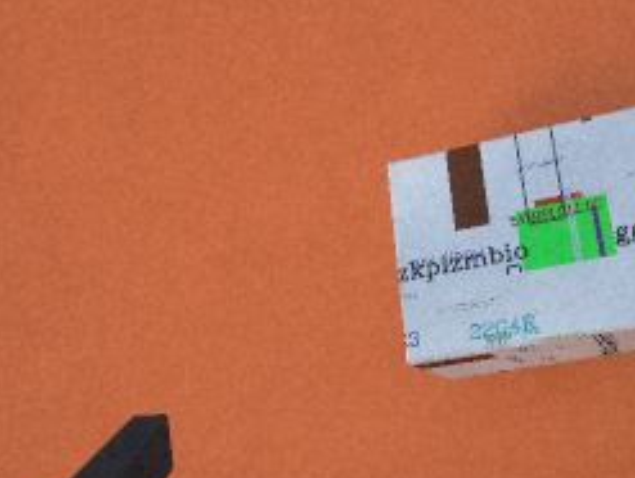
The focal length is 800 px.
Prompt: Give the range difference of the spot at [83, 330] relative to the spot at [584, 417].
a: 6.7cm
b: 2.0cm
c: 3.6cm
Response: a

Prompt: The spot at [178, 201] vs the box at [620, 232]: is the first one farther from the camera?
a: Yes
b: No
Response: a

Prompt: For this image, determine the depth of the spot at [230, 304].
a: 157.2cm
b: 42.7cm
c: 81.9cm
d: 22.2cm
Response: d

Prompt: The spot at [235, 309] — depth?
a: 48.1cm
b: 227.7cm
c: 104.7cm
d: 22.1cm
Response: d

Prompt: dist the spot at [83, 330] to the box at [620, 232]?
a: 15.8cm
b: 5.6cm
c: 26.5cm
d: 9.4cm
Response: a

